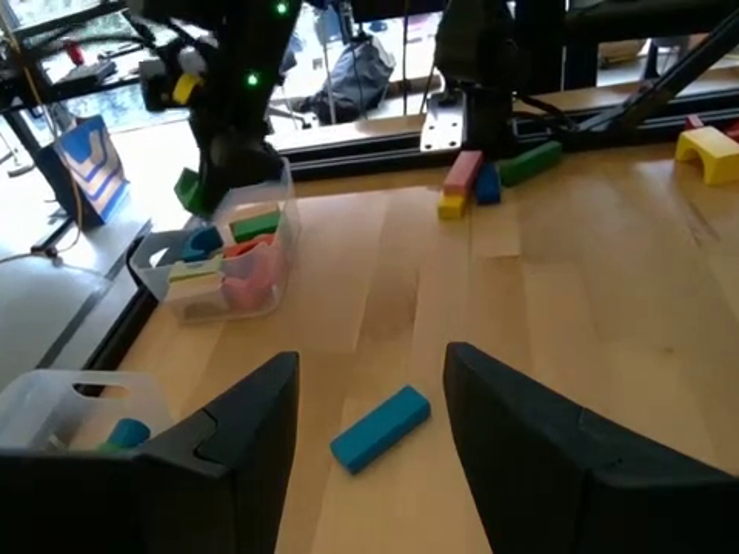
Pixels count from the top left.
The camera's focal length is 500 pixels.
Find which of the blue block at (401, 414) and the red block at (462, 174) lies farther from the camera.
the red block

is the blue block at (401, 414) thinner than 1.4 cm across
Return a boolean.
false

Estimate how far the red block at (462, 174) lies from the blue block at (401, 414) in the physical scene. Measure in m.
0.309 m

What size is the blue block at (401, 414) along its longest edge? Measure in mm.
77 mm

